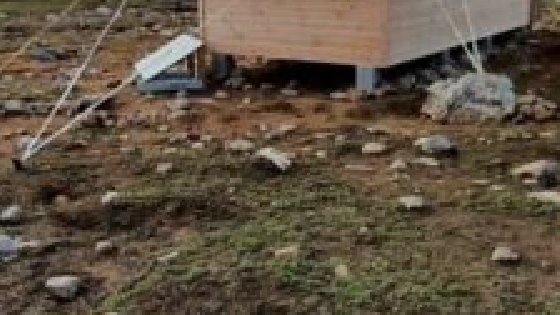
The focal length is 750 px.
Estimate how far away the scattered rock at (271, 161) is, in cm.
689.3
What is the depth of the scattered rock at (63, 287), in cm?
445.7
